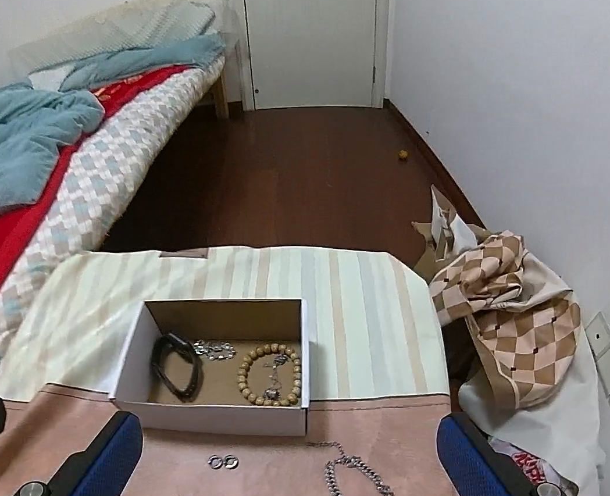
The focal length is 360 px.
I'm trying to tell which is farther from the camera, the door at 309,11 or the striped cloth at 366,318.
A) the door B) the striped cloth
A)
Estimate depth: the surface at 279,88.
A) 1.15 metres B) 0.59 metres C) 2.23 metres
C)
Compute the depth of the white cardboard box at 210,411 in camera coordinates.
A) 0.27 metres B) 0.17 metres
A)
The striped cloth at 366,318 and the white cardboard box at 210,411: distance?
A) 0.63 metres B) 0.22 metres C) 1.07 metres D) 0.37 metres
B)
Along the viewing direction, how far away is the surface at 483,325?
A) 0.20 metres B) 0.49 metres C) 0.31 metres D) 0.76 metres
D)
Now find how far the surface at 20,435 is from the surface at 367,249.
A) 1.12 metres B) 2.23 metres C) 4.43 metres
A)
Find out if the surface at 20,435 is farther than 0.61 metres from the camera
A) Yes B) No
B)
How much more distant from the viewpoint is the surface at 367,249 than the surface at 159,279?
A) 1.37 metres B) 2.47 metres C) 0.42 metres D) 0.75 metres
D)
